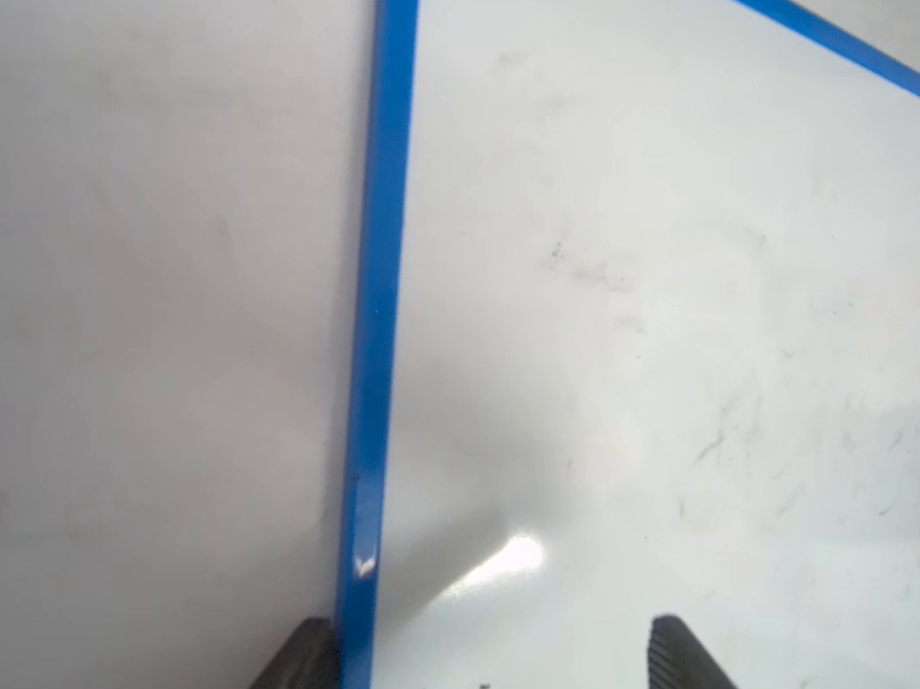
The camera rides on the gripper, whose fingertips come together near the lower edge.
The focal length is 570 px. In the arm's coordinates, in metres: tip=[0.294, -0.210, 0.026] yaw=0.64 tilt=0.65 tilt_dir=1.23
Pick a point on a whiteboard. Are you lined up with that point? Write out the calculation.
Whiteboard: pixel (712, 250)
Going straight down, the gripper lands at: (456, 605)
Gap right in the picture ≈ 0.066 m
Gap up in the picture ≈ 0.062 m
Picture right, in the arm's axes = (cos(yaw), sin(yaw)) = (cos(0.64), sin(0.64)) = (0.802, 0.597)
Picture up, in the arm's axes = (-sin(yaw), cos(yaw)) = (-0.597, 0.802)
Move = gap right × picture right + gap up × picture up = 0.066 × (0.802, 0.597) + 0.062 × (-0.597, 0.802) = (0.016, 0.089) m
Target = tip + move = (0.294, -0.210) + (0.016, 0.089) = (0.310, -0.121) m
Length of the move = √(0.016² + 0.089²) = 0.090 m
Lined up (within 0.02 m)? 0.090 ≥ 0.02, so no
